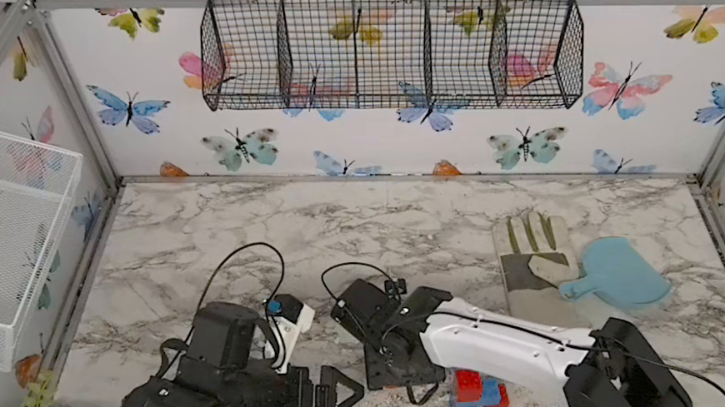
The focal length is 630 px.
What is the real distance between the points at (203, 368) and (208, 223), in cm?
57.2
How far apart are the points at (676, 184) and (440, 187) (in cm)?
46.2
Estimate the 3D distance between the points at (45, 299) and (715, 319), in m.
1.120
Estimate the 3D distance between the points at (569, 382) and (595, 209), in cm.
72.5
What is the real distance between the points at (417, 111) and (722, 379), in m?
0.671
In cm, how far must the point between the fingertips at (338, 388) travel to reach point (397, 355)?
14.5
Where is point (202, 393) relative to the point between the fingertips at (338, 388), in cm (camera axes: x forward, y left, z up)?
-16.7, 12.7, 3.5
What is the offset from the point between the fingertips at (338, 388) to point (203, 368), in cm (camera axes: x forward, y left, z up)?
-16.9, 12.5, 6.0
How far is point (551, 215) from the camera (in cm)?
117.7
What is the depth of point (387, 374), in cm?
84.3
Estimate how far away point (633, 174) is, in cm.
126.5
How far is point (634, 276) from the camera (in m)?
1.089
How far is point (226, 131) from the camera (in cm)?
119.4
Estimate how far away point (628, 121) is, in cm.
116.1
